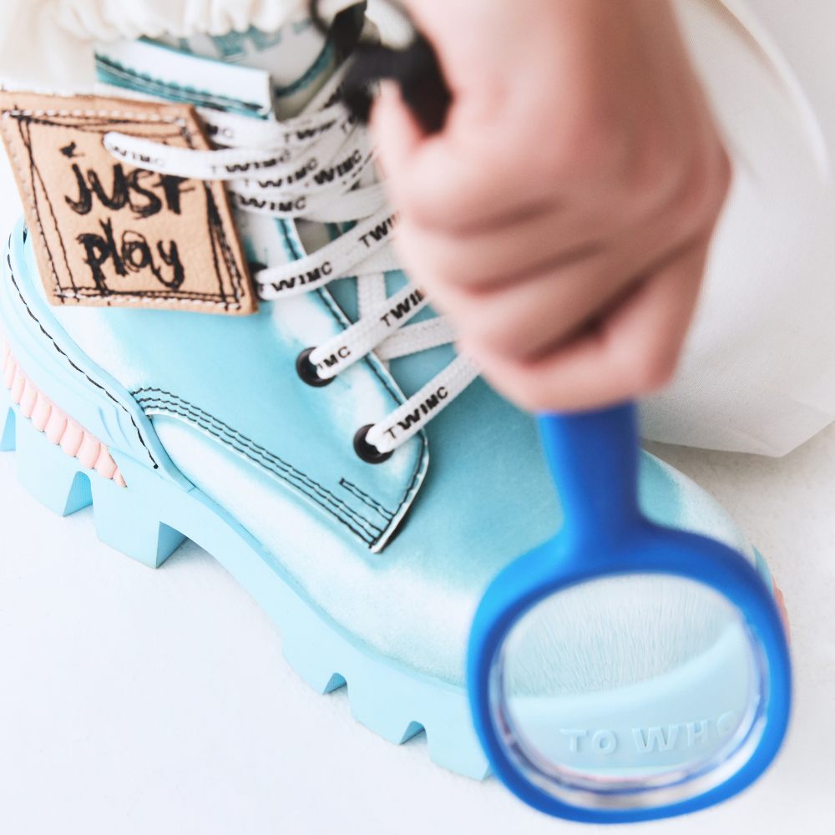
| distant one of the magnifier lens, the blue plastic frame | The magnifier lens |
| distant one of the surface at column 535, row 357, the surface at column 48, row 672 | The surface at column 48, row 672 |
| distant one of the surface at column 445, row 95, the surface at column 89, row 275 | The surface at column 89, row 275 |
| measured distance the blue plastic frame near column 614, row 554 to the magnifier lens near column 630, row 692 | 4 in |
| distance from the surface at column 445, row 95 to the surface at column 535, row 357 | 2 in |
